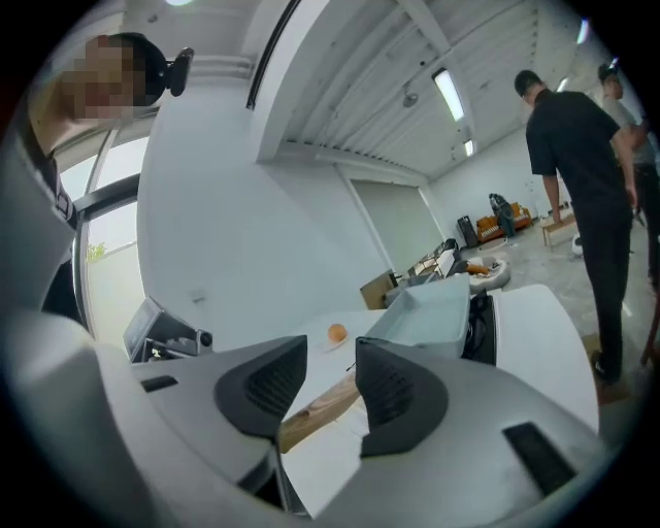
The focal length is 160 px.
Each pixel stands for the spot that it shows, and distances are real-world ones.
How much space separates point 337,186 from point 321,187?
11.39 inches

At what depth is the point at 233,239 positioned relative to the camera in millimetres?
1119

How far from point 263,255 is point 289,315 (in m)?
0.53

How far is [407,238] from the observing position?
310.6 cm

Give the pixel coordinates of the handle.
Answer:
(316, 406)

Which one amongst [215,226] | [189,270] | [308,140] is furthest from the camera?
[308,140]

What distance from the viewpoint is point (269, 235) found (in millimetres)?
1291

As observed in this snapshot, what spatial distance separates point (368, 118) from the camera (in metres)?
1.63

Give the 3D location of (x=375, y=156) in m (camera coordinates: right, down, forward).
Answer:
(0.864, -2.042, 2.647)

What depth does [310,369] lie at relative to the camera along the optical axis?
17.14 inches

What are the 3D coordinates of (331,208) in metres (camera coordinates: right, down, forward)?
(-0.001, -0.611, 1.778)

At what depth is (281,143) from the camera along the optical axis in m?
1.55

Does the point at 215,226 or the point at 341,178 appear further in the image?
the point at 341,178

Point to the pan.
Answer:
[433,309]

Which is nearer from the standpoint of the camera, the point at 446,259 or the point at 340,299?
the point at 340,299

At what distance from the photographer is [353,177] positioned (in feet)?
8.11

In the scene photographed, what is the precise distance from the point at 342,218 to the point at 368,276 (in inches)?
30.07

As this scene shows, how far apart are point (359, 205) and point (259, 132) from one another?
1.47m

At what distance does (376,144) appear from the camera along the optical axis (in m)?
2.30
